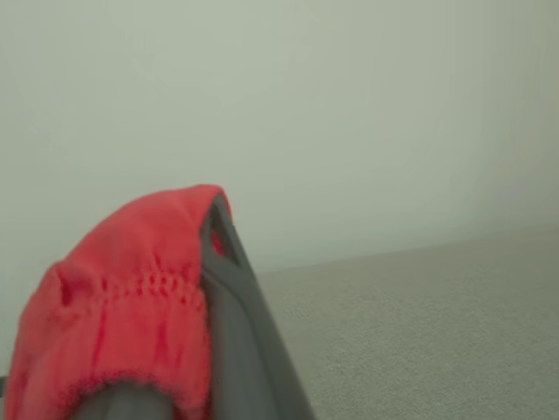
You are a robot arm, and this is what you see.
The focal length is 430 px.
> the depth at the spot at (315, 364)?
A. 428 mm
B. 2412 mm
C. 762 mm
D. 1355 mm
A
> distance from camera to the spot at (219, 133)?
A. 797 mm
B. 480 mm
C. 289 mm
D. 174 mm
A
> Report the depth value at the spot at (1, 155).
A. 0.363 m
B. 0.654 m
B
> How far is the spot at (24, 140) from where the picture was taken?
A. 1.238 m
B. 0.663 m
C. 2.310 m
B
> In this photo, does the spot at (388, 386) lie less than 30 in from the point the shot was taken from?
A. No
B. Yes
B
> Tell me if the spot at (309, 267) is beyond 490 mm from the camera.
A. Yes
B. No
A
